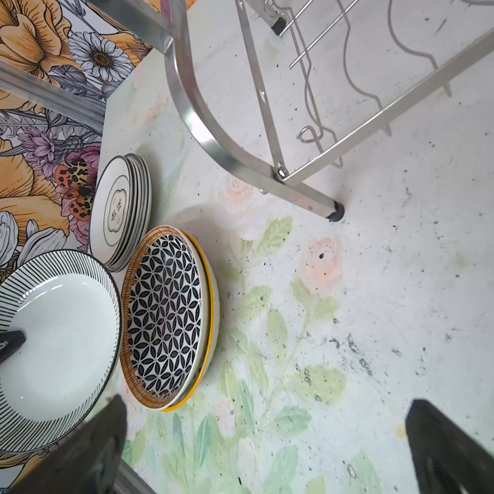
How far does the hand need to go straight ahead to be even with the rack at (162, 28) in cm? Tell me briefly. About 13.6cm along the axis.
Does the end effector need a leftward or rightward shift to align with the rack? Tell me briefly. Left, that's it.
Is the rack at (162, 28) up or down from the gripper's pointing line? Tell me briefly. It's up.
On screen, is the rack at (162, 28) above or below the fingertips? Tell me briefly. In the 2D image, the rack at (162, 28) is above the fingertips.
